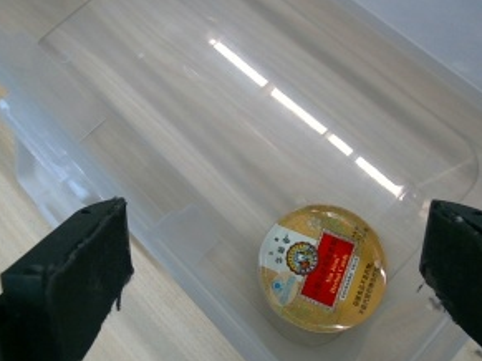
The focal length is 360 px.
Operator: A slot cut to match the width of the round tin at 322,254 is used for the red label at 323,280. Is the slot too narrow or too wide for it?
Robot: too wide
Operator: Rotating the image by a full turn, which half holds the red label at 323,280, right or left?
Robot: right
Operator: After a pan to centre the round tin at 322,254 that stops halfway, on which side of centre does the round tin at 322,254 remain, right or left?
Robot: right
